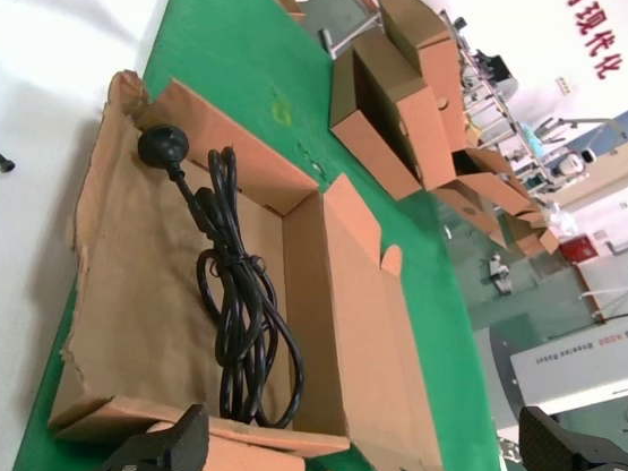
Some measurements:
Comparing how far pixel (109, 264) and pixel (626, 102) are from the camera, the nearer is pixel (109, 264).
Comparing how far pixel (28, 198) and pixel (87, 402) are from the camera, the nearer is pixel (87, 402).
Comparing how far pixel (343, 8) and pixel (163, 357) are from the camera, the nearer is pixel (163, 357).
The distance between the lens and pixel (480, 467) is fifty-three centimetres.
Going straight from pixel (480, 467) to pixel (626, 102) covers six hundred thirty-eight centimetres.
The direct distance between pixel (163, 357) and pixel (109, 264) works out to seven centimetres.
